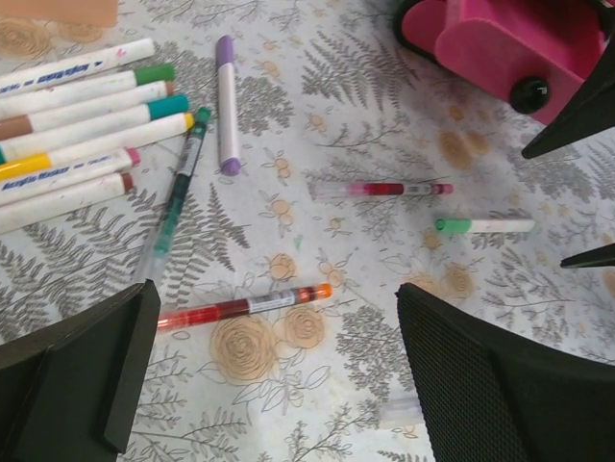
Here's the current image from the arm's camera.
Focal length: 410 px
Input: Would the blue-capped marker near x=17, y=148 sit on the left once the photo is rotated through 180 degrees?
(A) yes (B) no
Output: (B)
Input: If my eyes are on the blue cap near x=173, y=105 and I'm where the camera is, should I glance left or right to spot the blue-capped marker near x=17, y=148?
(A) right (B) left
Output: (B)
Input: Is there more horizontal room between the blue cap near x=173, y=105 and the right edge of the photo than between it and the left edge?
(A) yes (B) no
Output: (A)
